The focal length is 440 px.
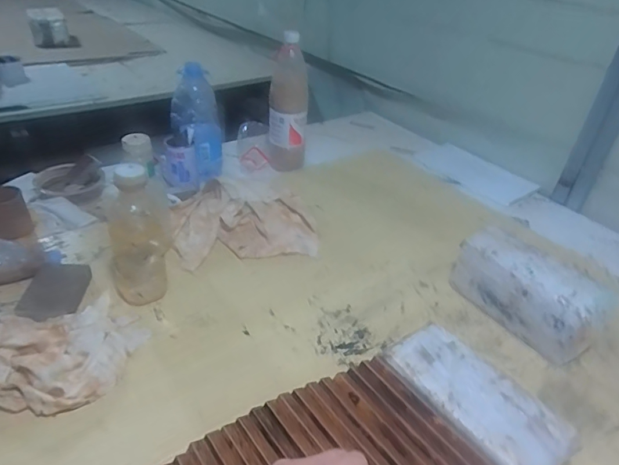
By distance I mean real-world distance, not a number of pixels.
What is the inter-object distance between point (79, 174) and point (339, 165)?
1.880 ft

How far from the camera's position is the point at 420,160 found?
117.0 cm

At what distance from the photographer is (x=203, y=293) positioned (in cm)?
69.6

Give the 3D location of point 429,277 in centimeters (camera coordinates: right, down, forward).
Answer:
(21.0, 7.9, 78.0)

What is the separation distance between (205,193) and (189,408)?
0.440 metres

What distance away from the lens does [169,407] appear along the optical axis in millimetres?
533

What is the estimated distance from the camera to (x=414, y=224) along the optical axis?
0.934 meters

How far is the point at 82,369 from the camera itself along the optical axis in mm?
545

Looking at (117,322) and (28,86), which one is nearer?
(117,322)

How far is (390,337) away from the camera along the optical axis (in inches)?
25.66

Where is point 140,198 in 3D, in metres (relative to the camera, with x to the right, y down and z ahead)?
(-0.216, -0.043, 0.568)

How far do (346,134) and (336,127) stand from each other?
5.8cm

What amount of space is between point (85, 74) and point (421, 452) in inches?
61.34

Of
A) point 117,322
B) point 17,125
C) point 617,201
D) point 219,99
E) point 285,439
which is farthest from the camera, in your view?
point 219,99

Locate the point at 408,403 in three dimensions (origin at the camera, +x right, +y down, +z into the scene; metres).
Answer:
(0.113, 0.195, 0.508)

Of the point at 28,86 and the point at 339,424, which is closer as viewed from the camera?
the point at 339,424

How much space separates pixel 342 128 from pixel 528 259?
2.462 ft

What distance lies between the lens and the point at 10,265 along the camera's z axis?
0.667 metres

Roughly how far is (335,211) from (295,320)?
0.324m

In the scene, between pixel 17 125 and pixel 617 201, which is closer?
pixel 617 201

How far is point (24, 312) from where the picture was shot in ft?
2.000

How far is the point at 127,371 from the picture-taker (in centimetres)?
57.3

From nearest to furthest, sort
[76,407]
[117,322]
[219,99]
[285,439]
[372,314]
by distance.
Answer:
[285,439]
[76,407]
[117,322]
[372,314]
[219,99]
